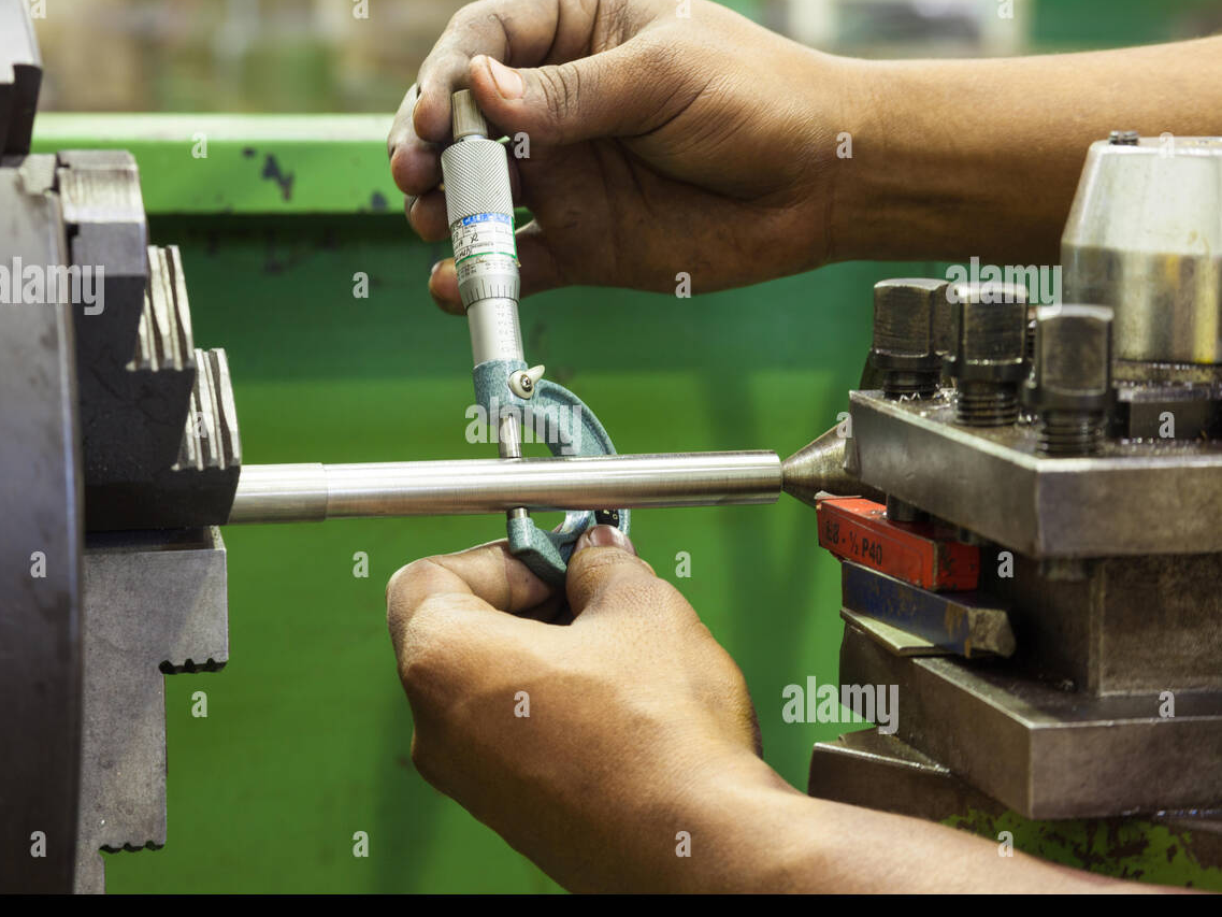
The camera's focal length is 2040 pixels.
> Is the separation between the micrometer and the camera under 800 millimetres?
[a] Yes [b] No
a
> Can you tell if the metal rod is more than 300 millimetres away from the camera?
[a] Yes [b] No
a
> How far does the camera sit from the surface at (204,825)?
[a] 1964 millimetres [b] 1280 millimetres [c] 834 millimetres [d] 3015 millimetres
c
